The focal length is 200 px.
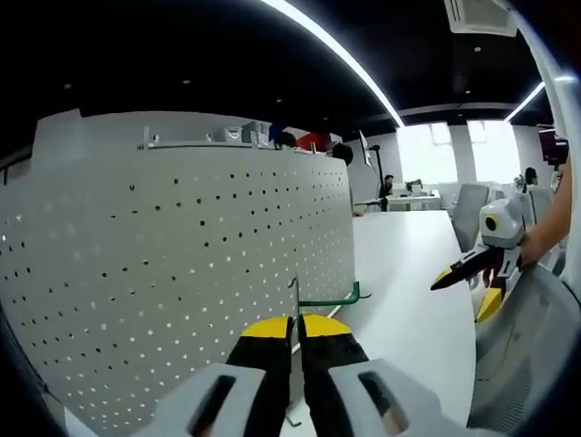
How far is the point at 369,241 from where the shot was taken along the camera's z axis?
100.1 cm

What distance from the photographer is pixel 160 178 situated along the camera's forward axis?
0.176 m

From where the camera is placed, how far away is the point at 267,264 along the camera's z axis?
0.957 ft

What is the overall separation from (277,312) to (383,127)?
18.431 feet

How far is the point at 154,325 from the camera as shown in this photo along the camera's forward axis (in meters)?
0.159

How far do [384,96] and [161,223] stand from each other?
12.117 feet

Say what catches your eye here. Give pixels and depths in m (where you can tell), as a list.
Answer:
- upright white perforated metal pegboard (167, 267): 0.181 m
- metal stem (323, 303)

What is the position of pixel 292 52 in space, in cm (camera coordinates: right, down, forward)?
(2.6, -219.2, 194.4)

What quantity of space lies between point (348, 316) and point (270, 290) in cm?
24.5

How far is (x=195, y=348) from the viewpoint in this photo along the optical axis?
0.191 metres

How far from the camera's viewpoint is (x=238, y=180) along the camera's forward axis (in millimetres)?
255

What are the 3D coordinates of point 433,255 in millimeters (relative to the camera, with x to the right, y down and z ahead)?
(575, 146, 636)

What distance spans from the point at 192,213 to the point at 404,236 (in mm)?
1066

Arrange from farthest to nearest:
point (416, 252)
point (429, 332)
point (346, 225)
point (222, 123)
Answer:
point (222, 123) > point (416, 252) > point (346, 225) > point (429, 332)

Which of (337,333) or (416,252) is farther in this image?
(416,252)

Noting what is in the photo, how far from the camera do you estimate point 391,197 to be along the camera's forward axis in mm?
3458

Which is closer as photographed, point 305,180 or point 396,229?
point 305,180

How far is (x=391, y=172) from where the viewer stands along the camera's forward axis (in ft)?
15.830
